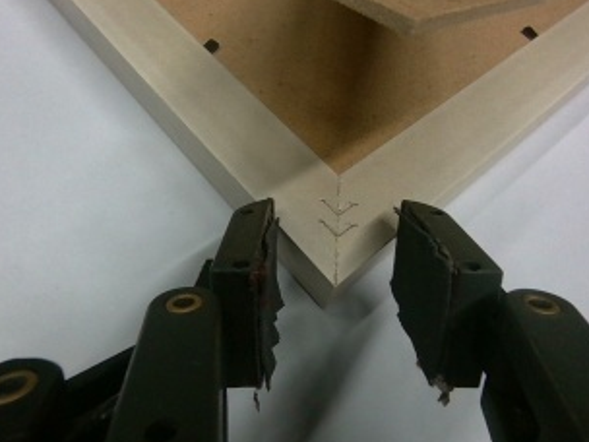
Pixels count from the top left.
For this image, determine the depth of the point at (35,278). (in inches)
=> Approx. 4.5 in
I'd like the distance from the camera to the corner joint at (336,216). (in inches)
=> Approx. 3.9 in
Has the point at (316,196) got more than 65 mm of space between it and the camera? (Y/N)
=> Y
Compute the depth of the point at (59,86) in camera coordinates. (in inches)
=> Approx. 5.9 in
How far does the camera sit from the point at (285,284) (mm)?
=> Approx. 107 mm
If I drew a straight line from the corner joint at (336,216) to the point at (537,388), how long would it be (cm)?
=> Approx. 5.5 cm
